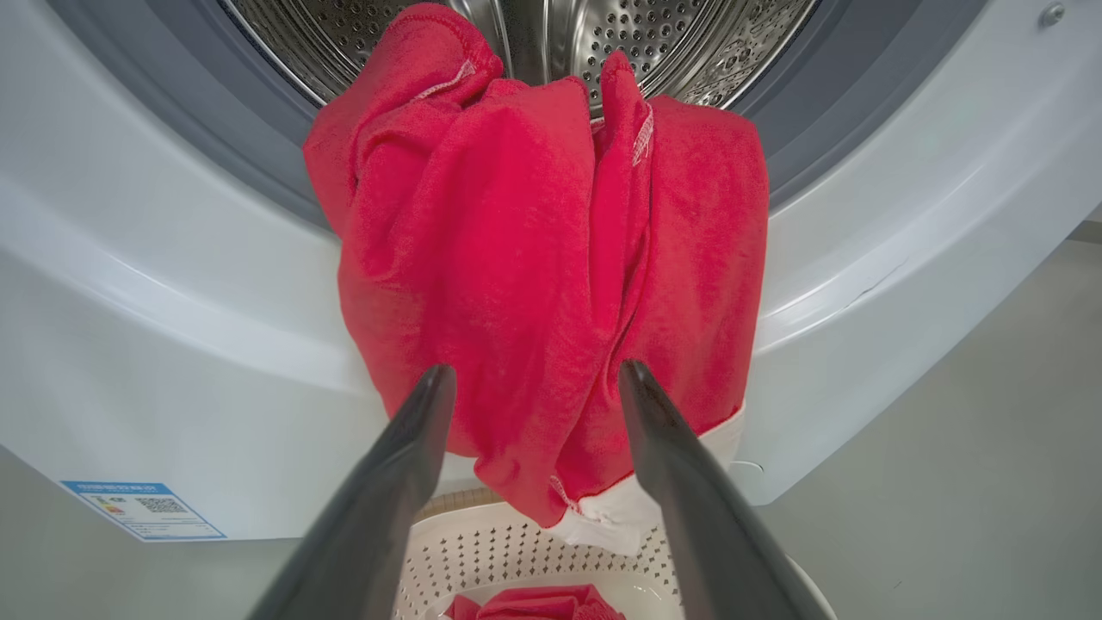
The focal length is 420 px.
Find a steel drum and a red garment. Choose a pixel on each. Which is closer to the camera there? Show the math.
Steel drum: pixel (690, 34), depth ≈ 42.6 cm
Red garment: pixel (534, 257), depth ≈ 14.7 cm
Compare the depths: 14.7 < 42.6
Answer: red garment
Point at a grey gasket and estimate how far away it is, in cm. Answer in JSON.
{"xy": [257, 155], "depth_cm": 16.1}
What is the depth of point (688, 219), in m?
0.169
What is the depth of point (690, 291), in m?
0.175
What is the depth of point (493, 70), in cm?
17.3
